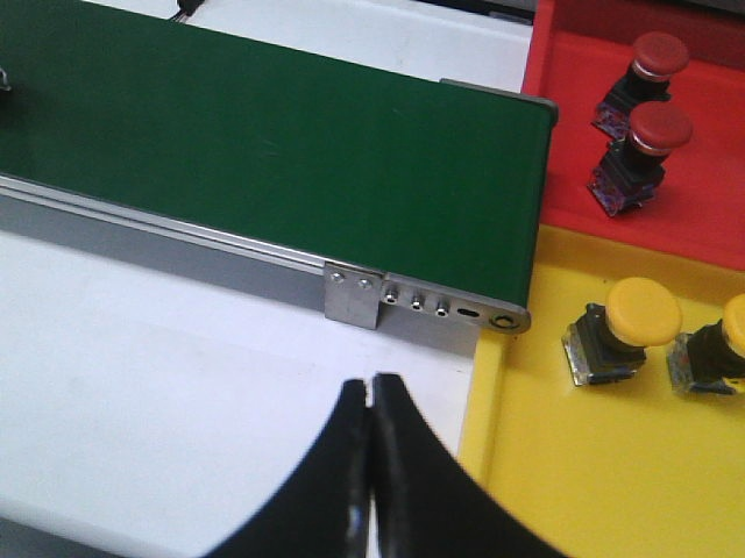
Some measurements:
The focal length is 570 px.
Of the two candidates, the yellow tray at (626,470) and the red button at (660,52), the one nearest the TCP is the yellow tray.
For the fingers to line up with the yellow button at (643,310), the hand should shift 13 centimeters right.
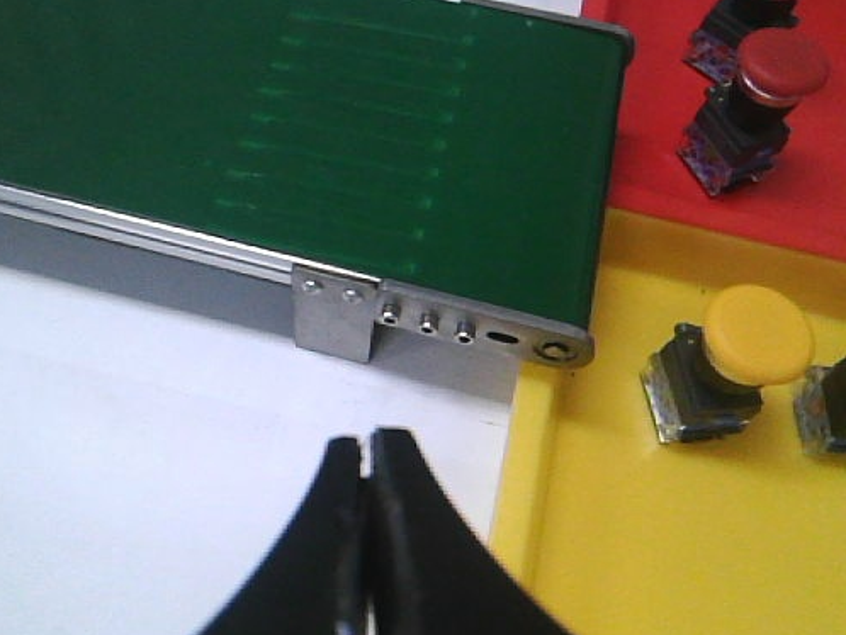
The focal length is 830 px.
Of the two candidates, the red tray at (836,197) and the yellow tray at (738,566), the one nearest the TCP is the yellow tray.
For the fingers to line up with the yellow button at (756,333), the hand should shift 13 centimeters right.
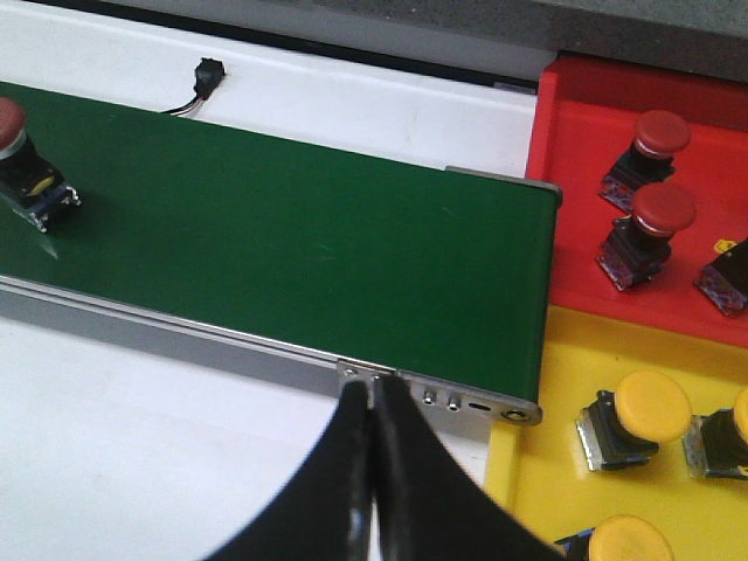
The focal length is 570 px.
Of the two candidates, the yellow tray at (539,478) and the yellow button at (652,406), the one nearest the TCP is the yellow button.
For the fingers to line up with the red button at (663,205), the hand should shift 18 centimeters right.
